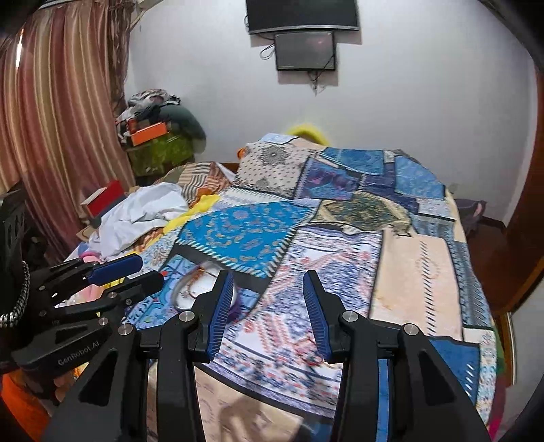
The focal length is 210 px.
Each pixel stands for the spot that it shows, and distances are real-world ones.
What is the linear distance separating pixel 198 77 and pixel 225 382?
1.882 metres

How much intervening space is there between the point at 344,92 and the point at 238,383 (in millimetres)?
1519

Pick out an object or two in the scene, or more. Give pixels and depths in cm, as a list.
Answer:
- red box (102, 201): 94.2 cm

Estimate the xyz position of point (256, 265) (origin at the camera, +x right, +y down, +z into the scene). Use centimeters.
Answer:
(-1.5, 6.9, 35.5)

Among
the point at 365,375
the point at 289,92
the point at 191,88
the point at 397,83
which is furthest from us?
the point at 191,88

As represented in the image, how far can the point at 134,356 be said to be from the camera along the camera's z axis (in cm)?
5.2

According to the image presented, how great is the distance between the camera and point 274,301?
284mm

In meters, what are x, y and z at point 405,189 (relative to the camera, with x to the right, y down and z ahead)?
(0.469, -0.119, 0.583)

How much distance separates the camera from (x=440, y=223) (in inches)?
17.36

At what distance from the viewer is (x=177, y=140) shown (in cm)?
153.0

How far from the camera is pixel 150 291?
140 mm

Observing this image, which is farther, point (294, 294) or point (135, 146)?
point (135, 146)

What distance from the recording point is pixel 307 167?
2.229ft

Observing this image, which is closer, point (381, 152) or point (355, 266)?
point (355, 266)

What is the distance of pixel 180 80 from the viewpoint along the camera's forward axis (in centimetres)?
140.0

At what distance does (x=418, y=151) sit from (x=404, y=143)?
129mm

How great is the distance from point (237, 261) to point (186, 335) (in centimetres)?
30.7

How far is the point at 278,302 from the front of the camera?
0.260 m
